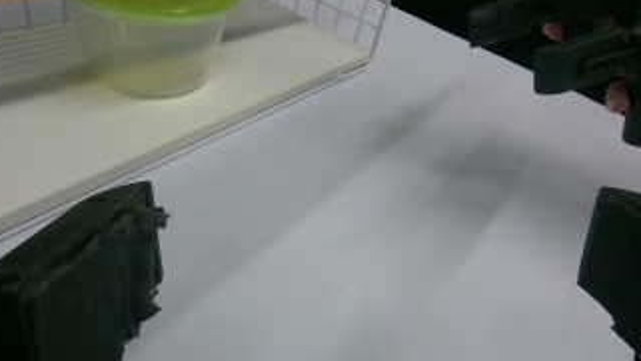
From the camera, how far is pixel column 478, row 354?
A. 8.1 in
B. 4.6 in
A.

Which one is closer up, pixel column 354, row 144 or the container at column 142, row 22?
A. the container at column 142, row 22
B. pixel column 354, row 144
A.

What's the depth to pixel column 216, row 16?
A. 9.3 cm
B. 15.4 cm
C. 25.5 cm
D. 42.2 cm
C.

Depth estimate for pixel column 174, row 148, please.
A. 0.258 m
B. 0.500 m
A.

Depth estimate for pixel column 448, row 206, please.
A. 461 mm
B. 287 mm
B.

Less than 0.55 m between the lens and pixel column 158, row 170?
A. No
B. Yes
B.

